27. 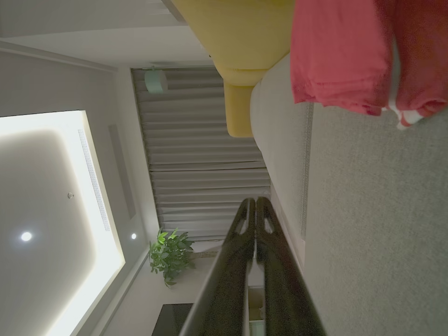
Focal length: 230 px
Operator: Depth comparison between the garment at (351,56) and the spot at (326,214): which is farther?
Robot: the spot at (326,214)
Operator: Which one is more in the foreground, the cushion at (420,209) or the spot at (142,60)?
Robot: the cushion at (420,209)
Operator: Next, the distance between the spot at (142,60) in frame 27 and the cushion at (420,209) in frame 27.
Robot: about 128.8 inches
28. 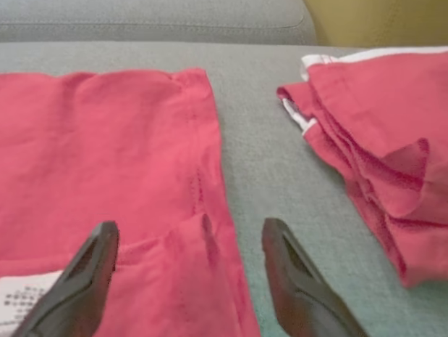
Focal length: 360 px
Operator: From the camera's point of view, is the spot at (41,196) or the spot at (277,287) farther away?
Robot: the spot at (41,196)
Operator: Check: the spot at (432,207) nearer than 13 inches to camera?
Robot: yep
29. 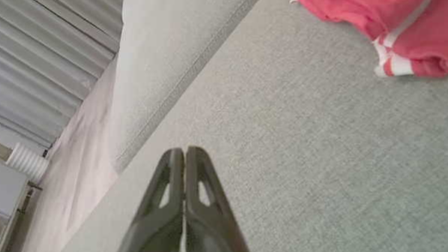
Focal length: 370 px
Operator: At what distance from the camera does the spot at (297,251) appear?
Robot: about 7.1 inches
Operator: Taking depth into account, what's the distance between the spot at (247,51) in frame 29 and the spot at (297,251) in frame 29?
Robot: about 8.0 inches
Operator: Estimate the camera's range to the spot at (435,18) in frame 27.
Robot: about 4.0 inches
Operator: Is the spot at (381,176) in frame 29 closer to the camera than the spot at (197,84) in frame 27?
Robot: yep
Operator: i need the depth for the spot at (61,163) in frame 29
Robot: about 114.8 inches
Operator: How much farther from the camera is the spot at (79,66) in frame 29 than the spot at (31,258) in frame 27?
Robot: 52.5 inches
